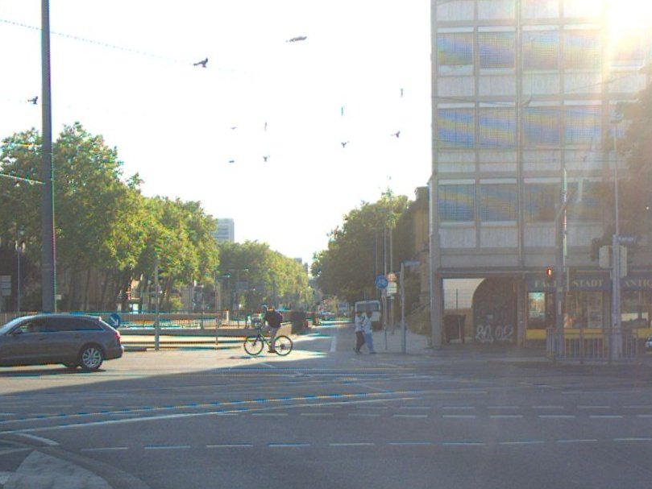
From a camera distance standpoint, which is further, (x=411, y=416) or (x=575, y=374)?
(x=575, y=374)

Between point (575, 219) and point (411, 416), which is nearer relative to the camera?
point (411, 416)

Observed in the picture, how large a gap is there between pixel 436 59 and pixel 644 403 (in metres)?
36.9

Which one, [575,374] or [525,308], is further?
[525,308]

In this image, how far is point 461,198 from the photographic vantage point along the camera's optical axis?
2181 inches

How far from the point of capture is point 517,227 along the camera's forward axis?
5519 cm

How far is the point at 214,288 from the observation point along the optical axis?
58728 mm

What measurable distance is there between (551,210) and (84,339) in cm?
2596

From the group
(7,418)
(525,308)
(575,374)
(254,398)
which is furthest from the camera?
(525,308)

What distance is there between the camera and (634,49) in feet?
180

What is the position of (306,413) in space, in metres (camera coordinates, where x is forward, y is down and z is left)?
(19.09, 2.37, 0.29)

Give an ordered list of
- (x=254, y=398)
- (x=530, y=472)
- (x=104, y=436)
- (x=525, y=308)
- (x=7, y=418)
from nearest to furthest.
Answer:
1. (x=530, y=472)
2. (x=104, y=436)
3. (x=7, y=418)
4. (x=254, y=398)
5. (x=525, y=308)

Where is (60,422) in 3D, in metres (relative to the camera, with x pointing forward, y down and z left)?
(17.98, 2.34, 3.67)

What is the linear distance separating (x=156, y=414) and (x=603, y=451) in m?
7.60

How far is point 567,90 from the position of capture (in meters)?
55.3

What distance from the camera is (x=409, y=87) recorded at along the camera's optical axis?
29074 mm

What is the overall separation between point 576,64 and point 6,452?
1749 inches

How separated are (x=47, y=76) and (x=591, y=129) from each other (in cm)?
2236

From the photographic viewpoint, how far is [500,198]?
55207mm

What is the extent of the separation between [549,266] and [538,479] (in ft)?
144

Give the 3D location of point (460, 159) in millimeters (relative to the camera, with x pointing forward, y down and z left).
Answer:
(55517, -3423, -5741)

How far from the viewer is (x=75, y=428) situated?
1704 cm

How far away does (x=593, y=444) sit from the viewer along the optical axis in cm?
1495
